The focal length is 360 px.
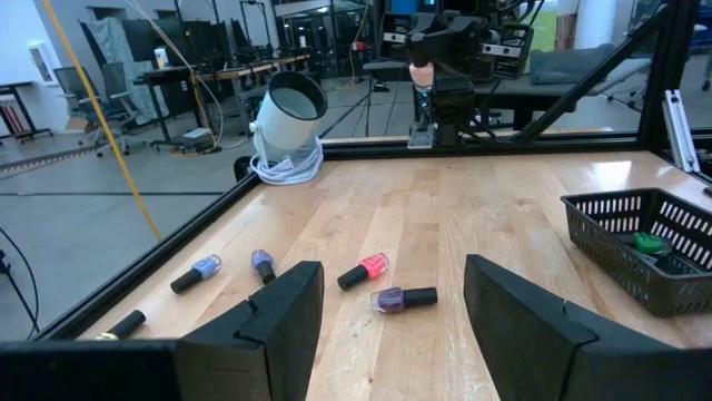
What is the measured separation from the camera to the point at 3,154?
14.122 feet

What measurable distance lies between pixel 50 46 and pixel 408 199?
5681 millimetres

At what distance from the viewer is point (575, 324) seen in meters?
0.06

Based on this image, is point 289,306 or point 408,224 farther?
point 408,224

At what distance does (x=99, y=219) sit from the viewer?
8.637 ft

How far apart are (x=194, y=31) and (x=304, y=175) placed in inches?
147.13

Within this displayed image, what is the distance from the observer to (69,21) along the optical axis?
3973 millimetres

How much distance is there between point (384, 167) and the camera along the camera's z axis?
28.57 inches

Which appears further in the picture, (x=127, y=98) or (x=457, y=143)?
(x=127, y=98)

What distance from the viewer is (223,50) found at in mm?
3801

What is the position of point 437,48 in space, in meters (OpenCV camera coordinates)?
(0.082, -0.163, 0.374)

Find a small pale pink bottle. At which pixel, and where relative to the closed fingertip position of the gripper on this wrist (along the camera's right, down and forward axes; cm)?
(421, 74), offset (6.1, -16.8, 30.0)

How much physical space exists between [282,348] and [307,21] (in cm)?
447.4

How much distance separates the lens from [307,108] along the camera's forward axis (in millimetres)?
684

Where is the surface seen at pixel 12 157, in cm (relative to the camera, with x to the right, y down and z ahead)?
(-401.1, -54.4, 413.1)

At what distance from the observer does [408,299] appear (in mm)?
344

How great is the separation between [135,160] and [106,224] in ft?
5.88

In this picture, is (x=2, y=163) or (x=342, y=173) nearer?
(x=342, y=173)
